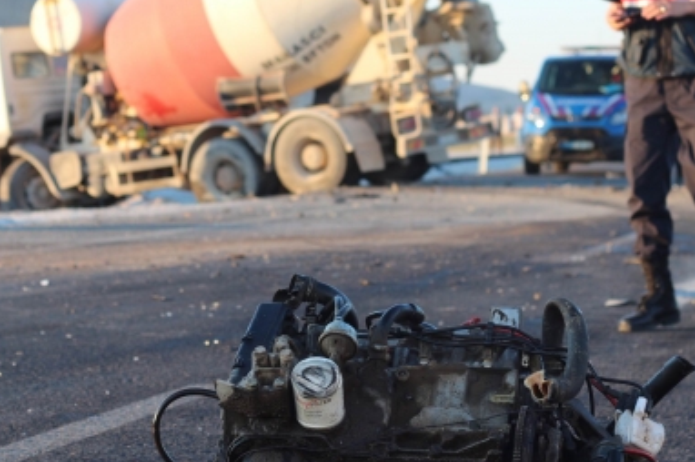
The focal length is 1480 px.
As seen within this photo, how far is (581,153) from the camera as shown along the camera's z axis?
23.1 metres

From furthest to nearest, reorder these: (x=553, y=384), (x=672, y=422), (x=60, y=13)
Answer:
(x=60, y=13), (x=672, y=422), (x=553, y=384)

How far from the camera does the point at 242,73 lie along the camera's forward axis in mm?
19602

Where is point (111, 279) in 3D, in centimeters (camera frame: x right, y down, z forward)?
(-144, 30, 909)

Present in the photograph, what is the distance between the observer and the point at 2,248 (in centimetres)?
1166

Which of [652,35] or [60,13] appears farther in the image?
[60,13]

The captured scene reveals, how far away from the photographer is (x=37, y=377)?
219 inches

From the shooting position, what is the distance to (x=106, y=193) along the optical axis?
21129 mm

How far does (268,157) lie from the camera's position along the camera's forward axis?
19297 millimetres

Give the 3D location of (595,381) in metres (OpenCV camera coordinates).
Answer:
(0.55, 0.33, 3.31)

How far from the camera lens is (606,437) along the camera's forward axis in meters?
3.01

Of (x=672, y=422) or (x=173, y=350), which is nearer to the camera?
(x=672, y=422)

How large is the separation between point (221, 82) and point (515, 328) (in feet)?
54.9

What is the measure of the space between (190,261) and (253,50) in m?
9.28

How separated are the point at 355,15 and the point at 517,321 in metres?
15.7

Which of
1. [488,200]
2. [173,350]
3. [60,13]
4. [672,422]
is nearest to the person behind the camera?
[672,422]

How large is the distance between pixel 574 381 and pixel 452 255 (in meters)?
7.50

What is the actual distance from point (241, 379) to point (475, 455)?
19.4 inches

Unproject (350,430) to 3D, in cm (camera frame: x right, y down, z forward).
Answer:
(1, 39, 295)

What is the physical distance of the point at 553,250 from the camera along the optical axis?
424 inches

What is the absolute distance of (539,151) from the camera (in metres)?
23.5

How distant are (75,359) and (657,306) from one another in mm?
2607

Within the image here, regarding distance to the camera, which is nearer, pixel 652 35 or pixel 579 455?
pixel 579 455
